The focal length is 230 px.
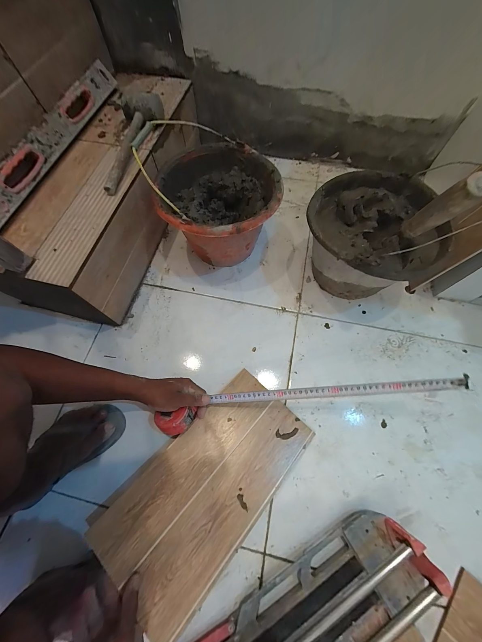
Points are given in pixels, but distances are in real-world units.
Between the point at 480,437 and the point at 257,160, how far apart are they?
80.1cm

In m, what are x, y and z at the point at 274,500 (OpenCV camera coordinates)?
(0.068, 0.360, 0.460)

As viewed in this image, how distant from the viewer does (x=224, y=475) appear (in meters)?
0.440

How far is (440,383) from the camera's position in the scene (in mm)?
379

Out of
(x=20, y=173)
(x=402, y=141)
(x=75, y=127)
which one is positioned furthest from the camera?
(x=402, y=141)

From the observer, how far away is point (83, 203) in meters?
0.499

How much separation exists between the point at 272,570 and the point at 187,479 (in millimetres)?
222

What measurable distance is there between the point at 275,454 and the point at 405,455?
0.893ft

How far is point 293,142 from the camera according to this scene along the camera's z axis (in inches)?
31.58

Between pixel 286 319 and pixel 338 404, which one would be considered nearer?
pixel 338 404

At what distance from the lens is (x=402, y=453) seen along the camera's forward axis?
1.577 feet

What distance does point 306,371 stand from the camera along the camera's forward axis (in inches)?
21.74

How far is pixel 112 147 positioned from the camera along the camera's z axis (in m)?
0.580

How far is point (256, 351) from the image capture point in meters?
0.569

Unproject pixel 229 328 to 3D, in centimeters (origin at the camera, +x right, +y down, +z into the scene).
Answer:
(-2.9, 1.8, 59.6)

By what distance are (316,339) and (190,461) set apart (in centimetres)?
38.9

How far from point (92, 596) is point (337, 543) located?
15.98 inches

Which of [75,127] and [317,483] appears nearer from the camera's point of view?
[317,483]

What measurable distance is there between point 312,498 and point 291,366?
0.855 feet

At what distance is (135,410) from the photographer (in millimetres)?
524

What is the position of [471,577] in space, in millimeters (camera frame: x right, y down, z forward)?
(406, 452, 406)

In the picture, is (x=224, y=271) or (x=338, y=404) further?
(x=224, y=271)

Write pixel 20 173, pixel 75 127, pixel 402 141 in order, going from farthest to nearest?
1. pixel 402 141
2. pixel 75 127
3. pixel 20 173
